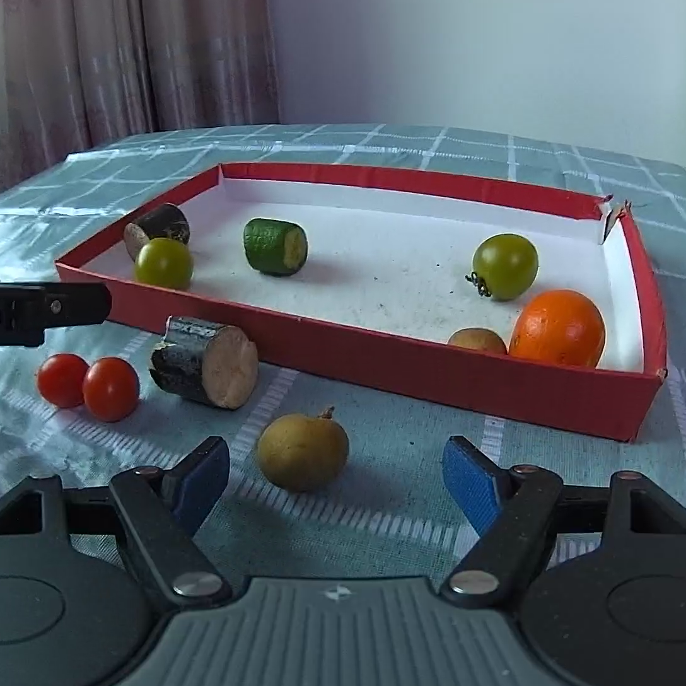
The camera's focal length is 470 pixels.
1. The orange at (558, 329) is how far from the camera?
160 millimeters
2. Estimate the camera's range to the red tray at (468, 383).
170 millimeters
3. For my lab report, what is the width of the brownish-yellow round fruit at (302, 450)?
31 millimeters
